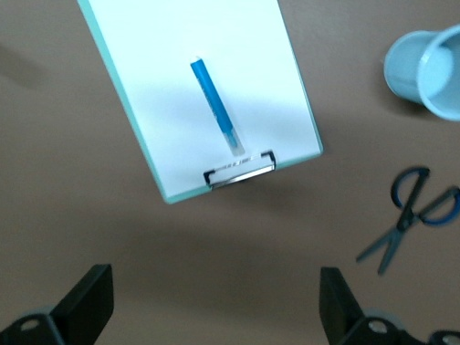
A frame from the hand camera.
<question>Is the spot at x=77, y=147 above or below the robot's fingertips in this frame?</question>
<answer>above</answer>
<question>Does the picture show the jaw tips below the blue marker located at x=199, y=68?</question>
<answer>yes</answer>
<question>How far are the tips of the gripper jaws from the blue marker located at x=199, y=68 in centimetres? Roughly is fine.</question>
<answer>30 cm</answer>
